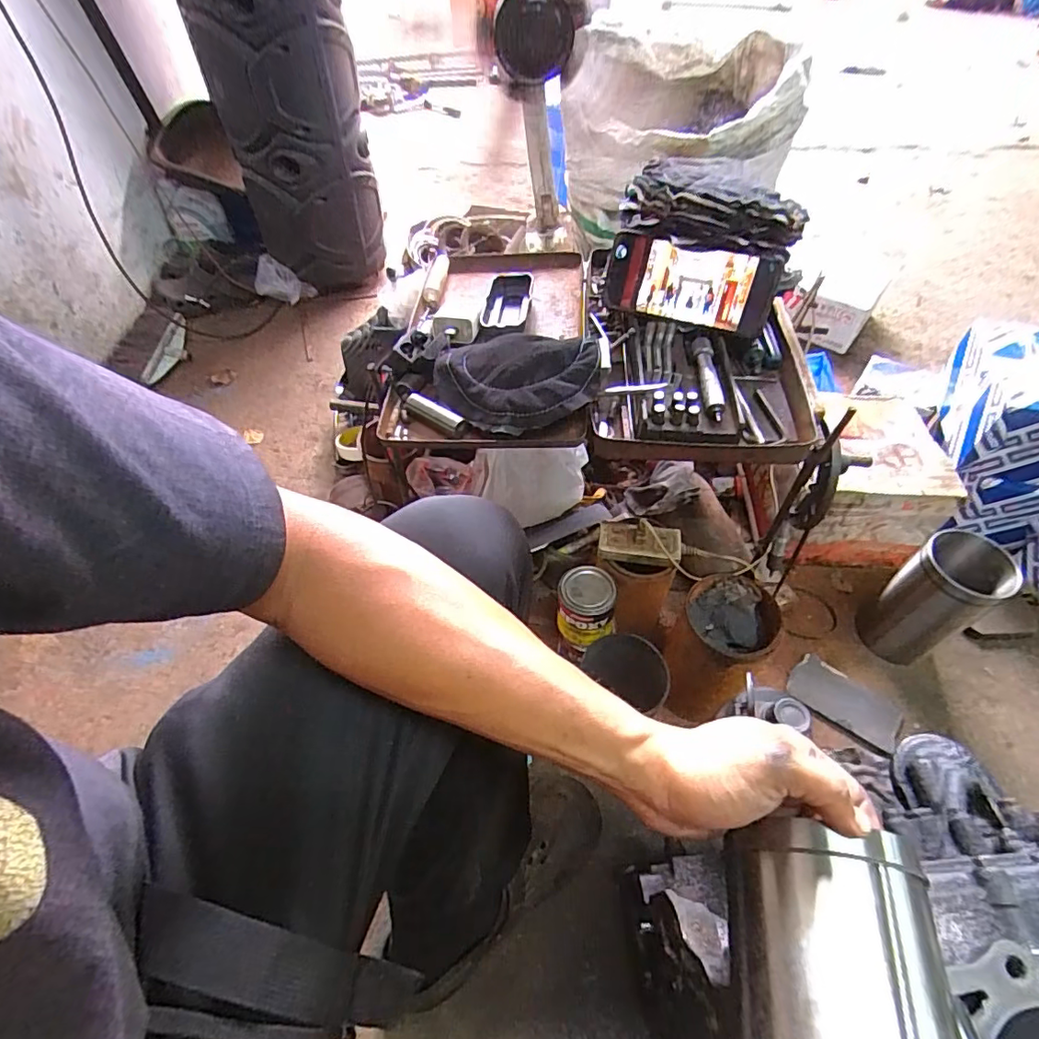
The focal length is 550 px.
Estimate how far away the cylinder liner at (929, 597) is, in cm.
72.4
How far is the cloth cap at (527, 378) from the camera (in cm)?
53.1
